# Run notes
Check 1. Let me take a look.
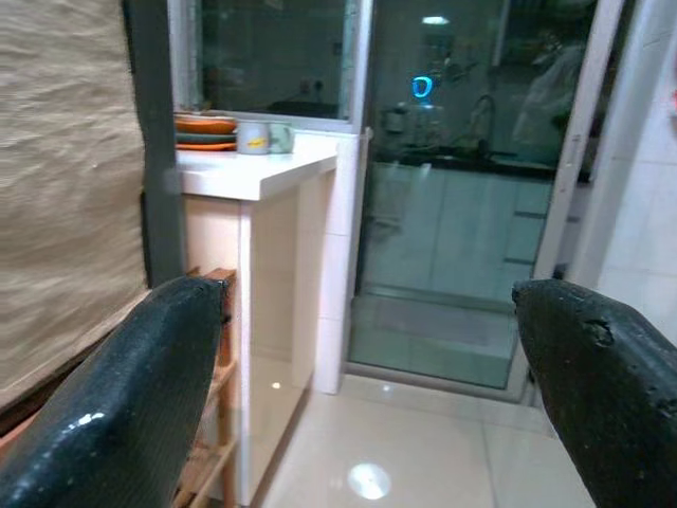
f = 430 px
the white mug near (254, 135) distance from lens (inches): 38.8
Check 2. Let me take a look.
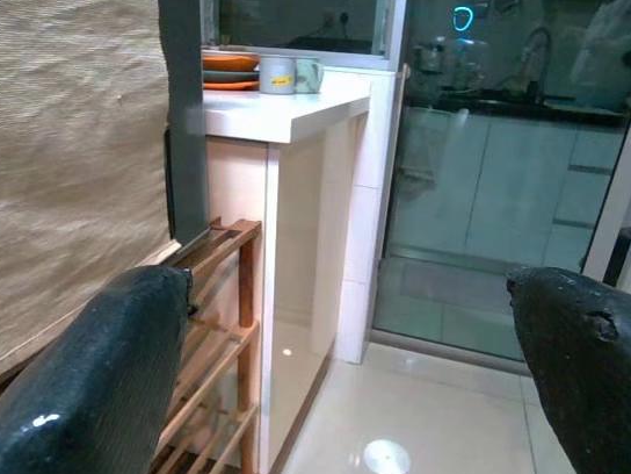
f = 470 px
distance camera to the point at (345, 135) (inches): 38.5
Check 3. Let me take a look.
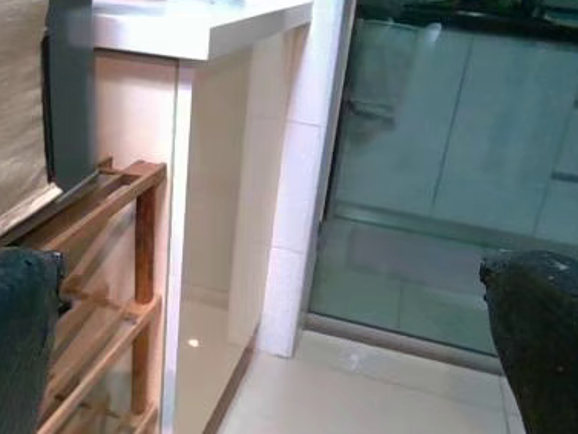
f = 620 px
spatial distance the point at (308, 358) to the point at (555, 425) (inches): 49.7
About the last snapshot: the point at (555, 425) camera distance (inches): 3.3
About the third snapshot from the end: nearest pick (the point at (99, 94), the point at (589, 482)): point at (589, 482)
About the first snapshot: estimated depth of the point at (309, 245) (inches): 40.9
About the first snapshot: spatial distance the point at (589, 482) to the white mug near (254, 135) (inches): 39.0
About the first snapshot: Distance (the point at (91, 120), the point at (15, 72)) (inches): 3.0
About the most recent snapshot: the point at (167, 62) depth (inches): 25.9
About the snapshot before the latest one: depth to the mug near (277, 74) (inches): 37.8
